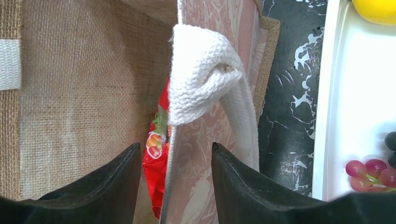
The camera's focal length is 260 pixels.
For my depth test, please say which of the point at column 355, row 102 and the white webbing handle at column 202, row 83 is the farther object. Answer: The point at column 355, row 102
If I drew a straight line from the point at column 355, row 102 to the white webbing handle at column 202, row 83, how long would it be? A rough figure will do. Say it as you would aloud. Answer: Two hundred forty millimetres
Tell me the distance from the camera to the point at column 216, row 69. A rough figure will do. Say it as you would aloud. Answer: One hundred sixteen millimetres
Estimate the distance that separates the point at column 216, row 69 and the point at column 266, row 0. A rough figure will do. Say it as you would aloud. Answer: Two hundred fifty millimetres
What distance separates the point at column 277, row 94 from the point at column 80, row 43? A rough figure will do. Say it as you would aloud. Answer: Two hundred thirty-two millimetres
